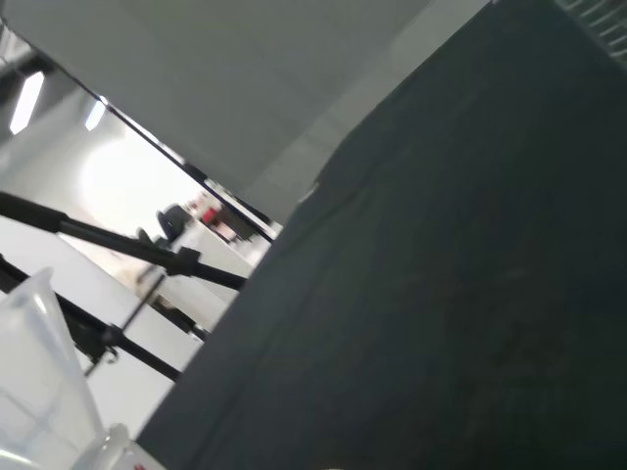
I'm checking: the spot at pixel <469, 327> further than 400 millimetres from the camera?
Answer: Nope
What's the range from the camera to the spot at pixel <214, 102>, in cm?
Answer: 179.7 centimetres
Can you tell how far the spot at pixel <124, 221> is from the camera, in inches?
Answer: 195.5 inches
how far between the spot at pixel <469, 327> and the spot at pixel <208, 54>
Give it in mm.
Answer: 1605 millimetres
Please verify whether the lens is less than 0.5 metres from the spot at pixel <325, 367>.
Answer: Yep
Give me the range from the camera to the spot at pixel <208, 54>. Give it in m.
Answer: 1.699 metres
